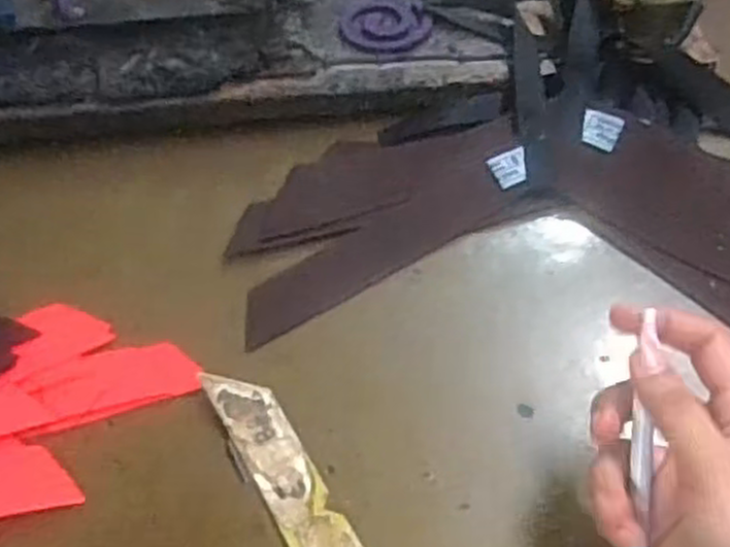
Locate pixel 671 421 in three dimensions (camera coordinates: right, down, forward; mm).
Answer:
(113, 54, 281)

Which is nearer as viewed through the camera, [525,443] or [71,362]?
[525,443]

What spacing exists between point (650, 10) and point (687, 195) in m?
0.138

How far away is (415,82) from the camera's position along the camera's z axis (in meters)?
0.491

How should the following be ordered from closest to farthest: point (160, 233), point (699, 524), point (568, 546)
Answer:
point (699, 524) < point (568, 546) < point (160, 233)

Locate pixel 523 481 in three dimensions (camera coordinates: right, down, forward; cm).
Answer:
(7.3, 9.5, 35.6)

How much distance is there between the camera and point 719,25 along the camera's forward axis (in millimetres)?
554

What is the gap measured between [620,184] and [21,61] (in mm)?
361

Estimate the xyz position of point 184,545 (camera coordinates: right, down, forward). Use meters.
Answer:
(-0.078, 0.120, 0.356)

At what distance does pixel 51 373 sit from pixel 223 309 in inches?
3.43

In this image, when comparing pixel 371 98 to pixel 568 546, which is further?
pixel 371 98

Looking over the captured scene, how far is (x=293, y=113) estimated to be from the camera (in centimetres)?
49.4

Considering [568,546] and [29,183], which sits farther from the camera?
[29,183]

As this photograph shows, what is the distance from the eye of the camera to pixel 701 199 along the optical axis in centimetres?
44.1

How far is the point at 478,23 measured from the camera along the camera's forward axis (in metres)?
0.521

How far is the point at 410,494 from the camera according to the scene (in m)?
0.359

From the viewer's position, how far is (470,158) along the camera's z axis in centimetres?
46.7

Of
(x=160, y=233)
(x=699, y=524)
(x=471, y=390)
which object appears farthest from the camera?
(x=160, y=233)

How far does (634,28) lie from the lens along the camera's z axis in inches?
19.83

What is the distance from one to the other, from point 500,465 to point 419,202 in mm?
163

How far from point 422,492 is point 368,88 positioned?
0.832 feet

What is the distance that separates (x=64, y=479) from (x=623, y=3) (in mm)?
423

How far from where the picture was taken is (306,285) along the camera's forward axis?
1.418 ft
